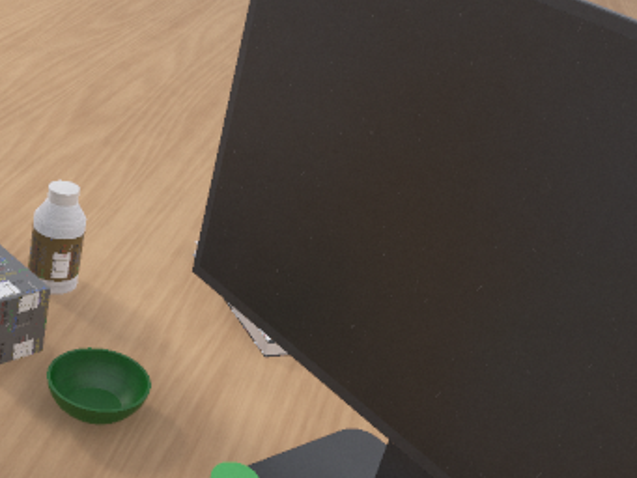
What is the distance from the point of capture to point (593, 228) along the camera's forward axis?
59.9 centimetres

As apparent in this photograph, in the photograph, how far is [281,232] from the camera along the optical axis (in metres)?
0.795

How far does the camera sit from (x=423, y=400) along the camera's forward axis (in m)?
0.713

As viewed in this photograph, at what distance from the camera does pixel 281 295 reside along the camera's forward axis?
807mm

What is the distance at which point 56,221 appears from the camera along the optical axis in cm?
92.9

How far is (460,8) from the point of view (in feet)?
2.105
